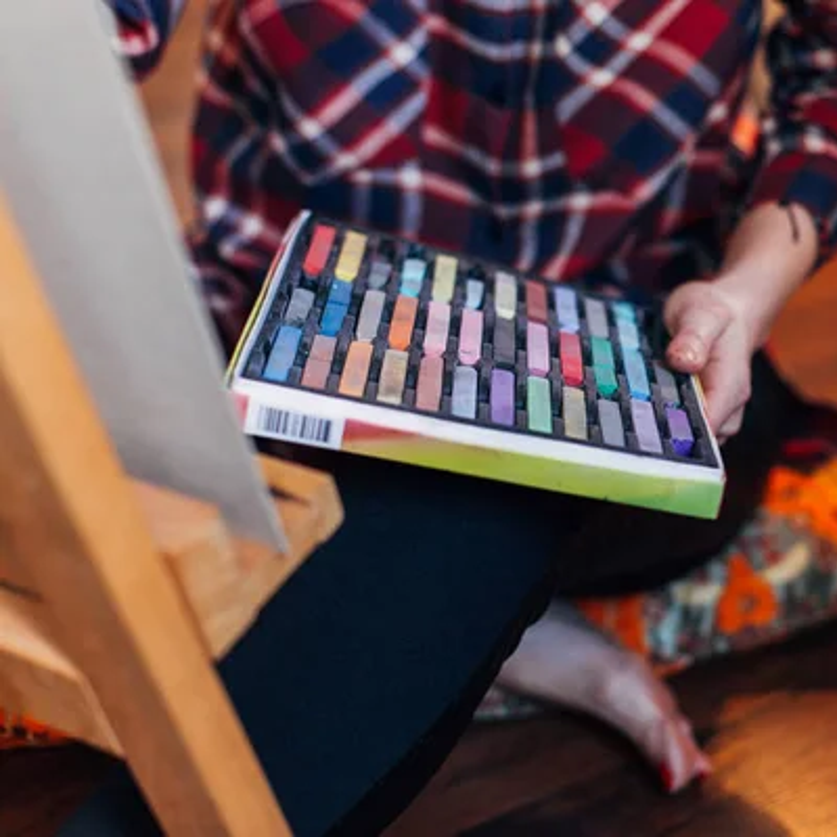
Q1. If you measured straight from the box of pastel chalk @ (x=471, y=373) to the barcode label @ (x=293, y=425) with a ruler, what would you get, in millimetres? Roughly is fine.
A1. Roughly 99 mm

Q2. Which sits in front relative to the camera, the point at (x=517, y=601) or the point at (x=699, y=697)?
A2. The point at (x=517, y=601)

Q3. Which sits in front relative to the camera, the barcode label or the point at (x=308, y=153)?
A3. The barcode label

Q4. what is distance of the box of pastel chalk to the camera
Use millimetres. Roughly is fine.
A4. Roughly 835 mm

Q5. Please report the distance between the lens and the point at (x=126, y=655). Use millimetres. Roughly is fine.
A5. Roughly 626 mm

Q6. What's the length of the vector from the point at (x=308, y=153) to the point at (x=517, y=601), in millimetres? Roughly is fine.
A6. Roughly 321 mm

